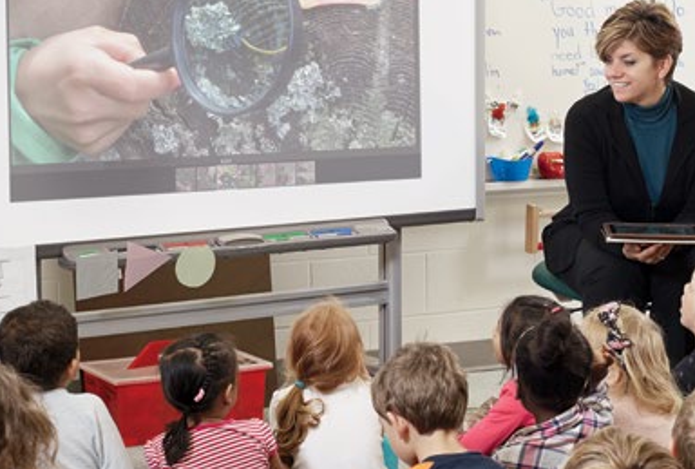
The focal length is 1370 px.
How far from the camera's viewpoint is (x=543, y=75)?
4.95 m

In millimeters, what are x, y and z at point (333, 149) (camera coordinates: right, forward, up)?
(-40, 4037, 251)

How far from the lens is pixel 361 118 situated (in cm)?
406

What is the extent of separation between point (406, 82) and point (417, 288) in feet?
3.50

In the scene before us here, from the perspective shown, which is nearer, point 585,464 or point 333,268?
point 585,464

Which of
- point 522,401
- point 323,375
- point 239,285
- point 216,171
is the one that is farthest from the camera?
point 239,285

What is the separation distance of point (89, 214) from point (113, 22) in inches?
20.7

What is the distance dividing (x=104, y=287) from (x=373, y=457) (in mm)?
966

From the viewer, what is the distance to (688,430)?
2274 millimetres

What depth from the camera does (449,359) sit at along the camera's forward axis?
8.23ft

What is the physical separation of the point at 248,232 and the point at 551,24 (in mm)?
1632

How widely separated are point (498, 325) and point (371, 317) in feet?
6.23

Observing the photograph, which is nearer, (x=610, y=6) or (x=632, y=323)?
(x=632, y=323)

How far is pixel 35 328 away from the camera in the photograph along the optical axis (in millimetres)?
2915

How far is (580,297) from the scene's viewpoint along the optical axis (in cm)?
380

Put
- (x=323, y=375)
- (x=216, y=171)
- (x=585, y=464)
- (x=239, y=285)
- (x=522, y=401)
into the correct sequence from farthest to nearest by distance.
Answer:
1. (x=239, y=285)
2. (x=216, y=171)
3. (x=323, y=375)
4. (x=522, y=401)
5. (x=585, y=464)

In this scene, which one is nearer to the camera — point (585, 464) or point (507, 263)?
point (585, 464)

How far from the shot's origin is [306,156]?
4000 millimetres

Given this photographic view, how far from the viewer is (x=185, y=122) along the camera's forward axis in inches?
151

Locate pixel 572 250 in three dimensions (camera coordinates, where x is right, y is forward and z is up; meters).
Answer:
(0.62, 3.76, -0.05)

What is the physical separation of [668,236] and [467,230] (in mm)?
1500

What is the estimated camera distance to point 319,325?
3.17 metres

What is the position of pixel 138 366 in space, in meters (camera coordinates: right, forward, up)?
(-0.62, 4.17, -0.40)
